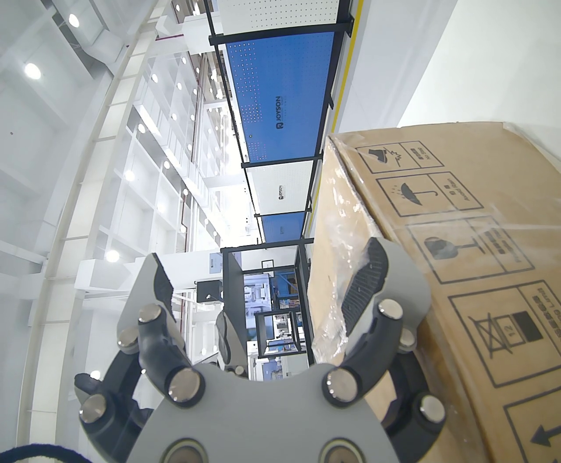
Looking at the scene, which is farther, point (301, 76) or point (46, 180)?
point (46, 180)

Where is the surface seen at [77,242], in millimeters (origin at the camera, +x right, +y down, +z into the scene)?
(-2698, 119, 2808)

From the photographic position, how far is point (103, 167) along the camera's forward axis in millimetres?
3252

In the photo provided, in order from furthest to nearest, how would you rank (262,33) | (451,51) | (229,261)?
1. (262,33)
2. (229,261)
3. (451,51)

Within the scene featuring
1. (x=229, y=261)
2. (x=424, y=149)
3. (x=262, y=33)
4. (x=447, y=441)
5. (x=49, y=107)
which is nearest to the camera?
(x=447, y=441)

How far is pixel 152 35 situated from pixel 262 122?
5078mm

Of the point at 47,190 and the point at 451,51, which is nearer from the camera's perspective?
the point at 451,51

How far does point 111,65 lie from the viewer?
3833mm

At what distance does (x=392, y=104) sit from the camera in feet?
4.044

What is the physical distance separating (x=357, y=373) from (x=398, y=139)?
0.502ft

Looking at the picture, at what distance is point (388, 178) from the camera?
0.397 ft

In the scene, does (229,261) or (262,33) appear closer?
(229,261)

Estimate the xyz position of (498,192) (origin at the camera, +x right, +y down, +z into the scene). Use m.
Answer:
(0.127, -0.023, 0.110)

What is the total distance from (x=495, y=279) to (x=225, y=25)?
2.283 m

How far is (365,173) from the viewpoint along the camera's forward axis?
0.125m

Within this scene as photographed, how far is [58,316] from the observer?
2461 millimetres

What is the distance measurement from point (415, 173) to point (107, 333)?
4.389 metres

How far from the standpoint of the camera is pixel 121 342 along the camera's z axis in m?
0.075

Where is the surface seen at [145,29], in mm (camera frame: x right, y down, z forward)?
(-3091, -4945, 4618)

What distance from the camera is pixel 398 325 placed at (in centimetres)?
6.9

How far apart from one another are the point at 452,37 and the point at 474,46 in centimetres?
3.6

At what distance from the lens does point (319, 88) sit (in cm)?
197.3

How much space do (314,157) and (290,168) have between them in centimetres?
31.6
